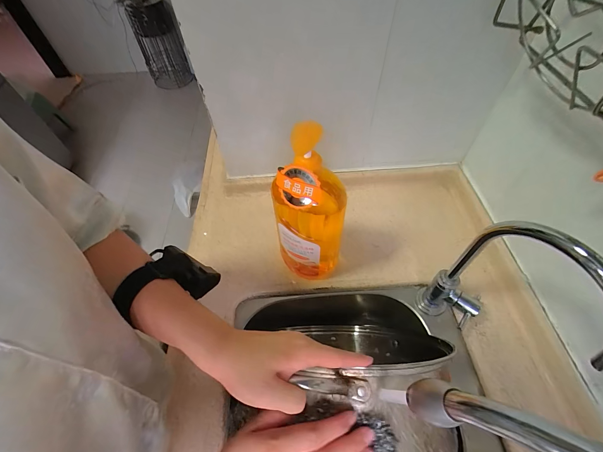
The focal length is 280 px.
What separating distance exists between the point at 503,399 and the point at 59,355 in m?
0.53

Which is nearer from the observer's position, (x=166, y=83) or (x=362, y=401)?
(x=362, y=401)

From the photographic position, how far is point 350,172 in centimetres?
60.7

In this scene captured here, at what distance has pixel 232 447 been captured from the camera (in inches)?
10.61

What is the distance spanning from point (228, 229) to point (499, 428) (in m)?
0.51

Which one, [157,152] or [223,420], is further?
[157,152]

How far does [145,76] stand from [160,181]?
0.71m

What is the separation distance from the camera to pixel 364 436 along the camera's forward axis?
264 mm

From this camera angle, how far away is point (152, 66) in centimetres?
173.0

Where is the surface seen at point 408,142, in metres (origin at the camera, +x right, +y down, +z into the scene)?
(0.237, -0.185, 0.611)

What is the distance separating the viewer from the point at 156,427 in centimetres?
27.4

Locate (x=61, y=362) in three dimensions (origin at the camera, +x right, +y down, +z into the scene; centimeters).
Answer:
(-14.3, 8.2, 16.5)

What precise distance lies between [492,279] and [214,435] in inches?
20.13

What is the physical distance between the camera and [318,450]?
0.25 meters

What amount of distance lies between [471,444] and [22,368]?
0.52m

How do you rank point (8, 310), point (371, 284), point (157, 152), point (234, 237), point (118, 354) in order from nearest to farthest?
point (8, 310) → point (118, 354) → point (371, 284) → point (234, 237) → point (157, 152)

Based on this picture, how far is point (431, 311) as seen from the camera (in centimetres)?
48.8

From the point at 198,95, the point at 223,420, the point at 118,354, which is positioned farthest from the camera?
the point at 198,95

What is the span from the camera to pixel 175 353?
43.1cm

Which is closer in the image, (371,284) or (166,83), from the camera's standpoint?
(371,284)

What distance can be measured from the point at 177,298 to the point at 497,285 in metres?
0.51

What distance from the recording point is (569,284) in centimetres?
42.1

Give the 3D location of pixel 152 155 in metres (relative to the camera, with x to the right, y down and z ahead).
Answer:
(-1.105, -0.521, 2.060)
